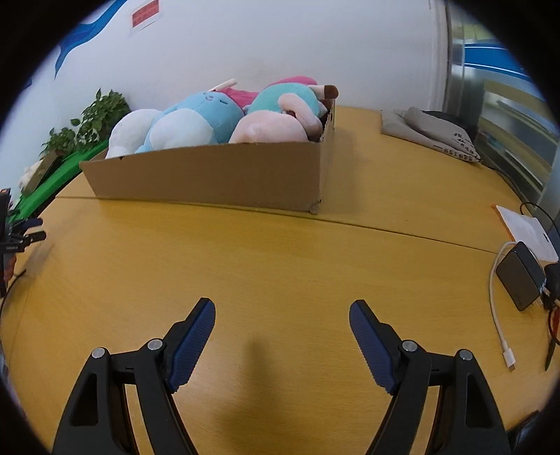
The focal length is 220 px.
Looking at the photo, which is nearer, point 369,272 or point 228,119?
point 369,272

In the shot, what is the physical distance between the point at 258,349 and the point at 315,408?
0.056m

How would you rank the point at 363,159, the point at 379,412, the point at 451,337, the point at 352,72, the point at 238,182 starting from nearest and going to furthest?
the point at 379,412 → the point at 451,337 → the point at 238,182 → the point at 363,159 → the point at 352,72

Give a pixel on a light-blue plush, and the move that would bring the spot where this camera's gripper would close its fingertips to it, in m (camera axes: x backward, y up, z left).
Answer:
[196,116], offset (-0.114, 0.211, 0.118)

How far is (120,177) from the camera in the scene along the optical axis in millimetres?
249

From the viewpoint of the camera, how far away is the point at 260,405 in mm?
104

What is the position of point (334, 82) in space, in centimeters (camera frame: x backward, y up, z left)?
(-68.0, 65.1, -21.6)

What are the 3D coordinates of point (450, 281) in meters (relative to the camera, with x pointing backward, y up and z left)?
(-0.153, -0.037, -0.158)

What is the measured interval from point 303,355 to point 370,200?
0.194m

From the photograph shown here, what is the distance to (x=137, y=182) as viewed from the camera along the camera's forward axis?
0.250 meters

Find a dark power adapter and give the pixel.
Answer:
(522, 277)

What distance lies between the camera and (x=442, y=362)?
5.7 centimetres

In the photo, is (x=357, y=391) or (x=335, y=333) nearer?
(x=357, y=391)

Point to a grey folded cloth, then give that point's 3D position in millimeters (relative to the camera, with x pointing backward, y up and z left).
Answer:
(431, 133), at (-400, 280, -384)

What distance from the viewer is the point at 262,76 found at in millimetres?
725

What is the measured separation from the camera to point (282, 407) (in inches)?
4.03

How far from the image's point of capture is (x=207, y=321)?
0.337 ft

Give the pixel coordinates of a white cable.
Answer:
(509, 356)

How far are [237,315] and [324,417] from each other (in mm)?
95

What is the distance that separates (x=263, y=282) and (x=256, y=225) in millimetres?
70

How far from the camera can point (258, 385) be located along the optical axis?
0.372 ft
